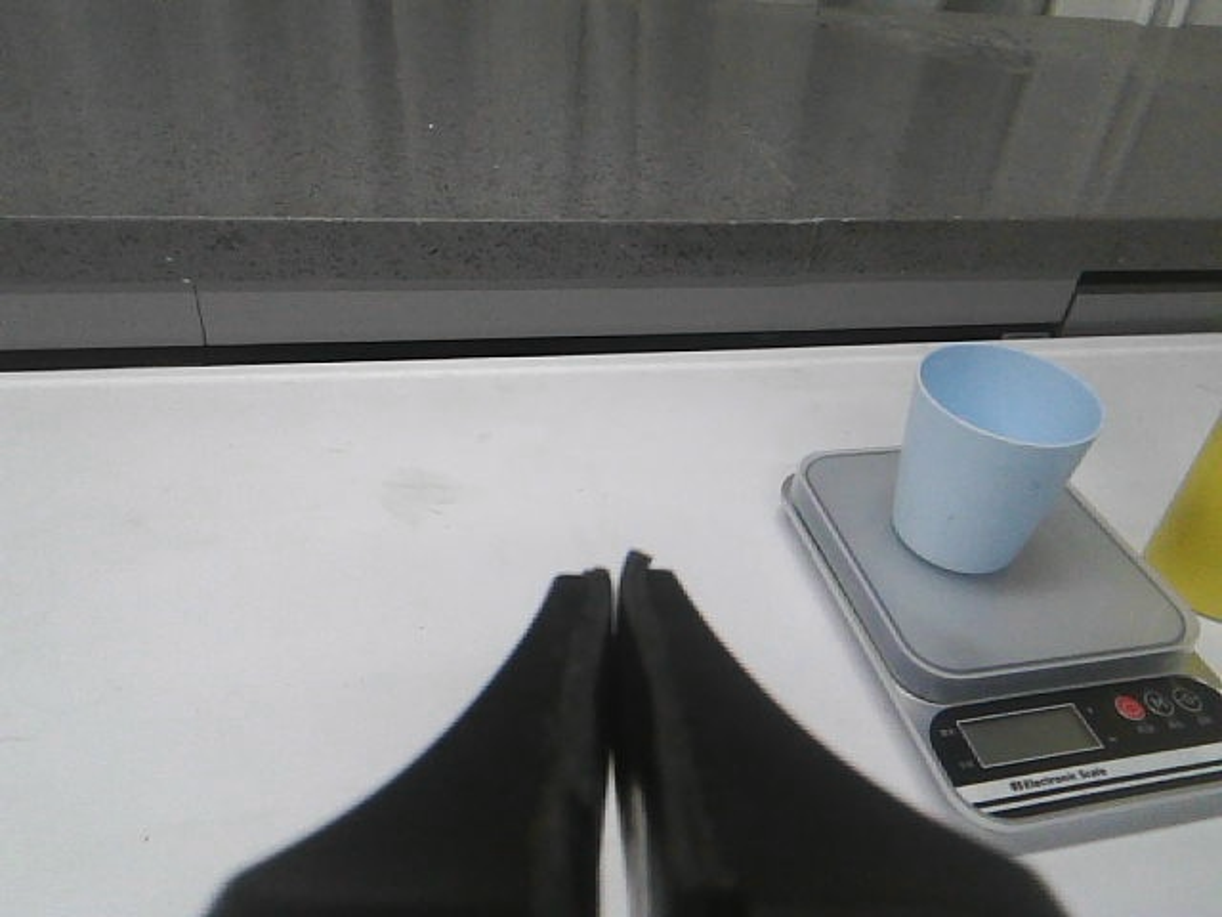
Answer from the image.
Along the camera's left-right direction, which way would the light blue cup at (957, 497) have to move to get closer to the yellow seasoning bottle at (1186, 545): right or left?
Right
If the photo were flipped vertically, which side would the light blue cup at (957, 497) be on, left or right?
Right
